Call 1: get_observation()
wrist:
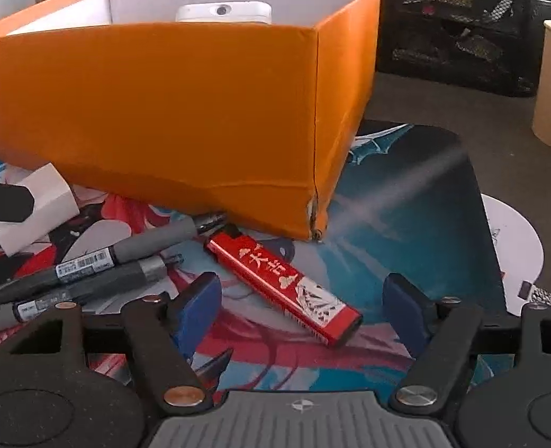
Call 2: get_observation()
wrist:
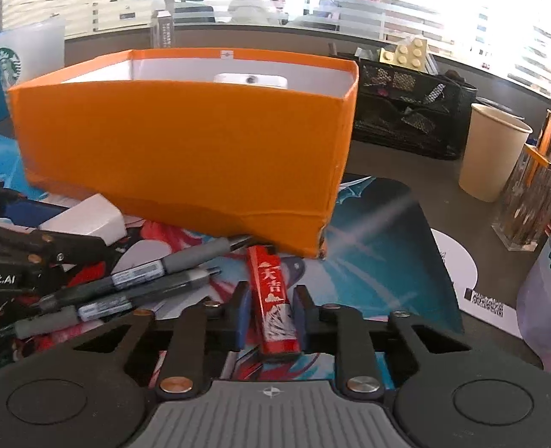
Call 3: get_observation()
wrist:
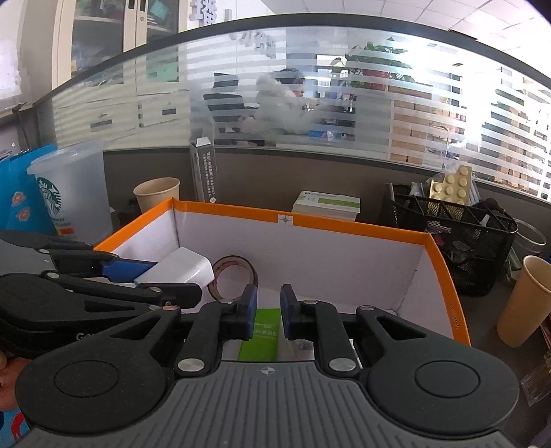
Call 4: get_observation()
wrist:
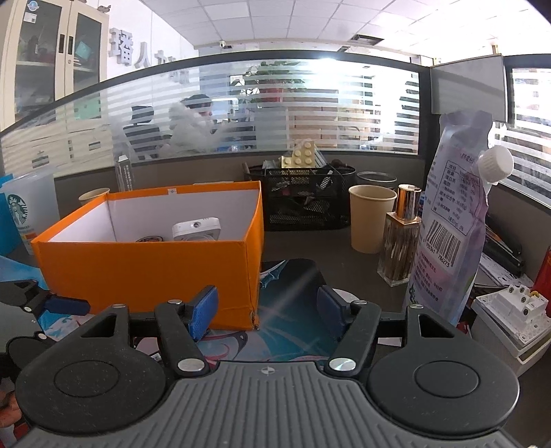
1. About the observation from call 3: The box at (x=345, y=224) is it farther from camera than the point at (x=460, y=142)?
No
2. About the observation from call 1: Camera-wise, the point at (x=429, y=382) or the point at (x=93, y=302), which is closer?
The point at (x=429, y=382)
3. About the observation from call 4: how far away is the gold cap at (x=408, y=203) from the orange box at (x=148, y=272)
28.9 centimeters
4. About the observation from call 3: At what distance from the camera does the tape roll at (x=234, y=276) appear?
30.1 centimeters
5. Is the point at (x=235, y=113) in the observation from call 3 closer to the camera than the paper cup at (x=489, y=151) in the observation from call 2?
No
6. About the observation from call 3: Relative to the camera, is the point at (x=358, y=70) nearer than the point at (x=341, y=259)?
No
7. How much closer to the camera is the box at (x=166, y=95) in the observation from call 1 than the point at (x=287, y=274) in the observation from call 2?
3.1 centimeters
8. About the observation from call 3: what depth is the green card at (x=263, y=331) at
23.1 centimeters
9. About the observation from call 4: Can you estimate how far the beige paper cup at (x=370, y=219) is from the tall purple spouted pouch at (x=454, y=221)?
20.3 centimeters
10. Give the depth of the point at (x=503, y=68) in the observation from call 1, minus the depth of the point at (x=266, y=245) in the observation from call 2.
11.6 centimeters
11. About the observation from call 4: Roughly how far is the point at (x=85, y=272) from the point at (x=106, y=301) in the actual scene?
4.1 centimeters
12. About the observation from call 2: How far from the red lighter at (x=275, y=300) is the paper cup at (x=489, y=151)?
27.8 centimeters
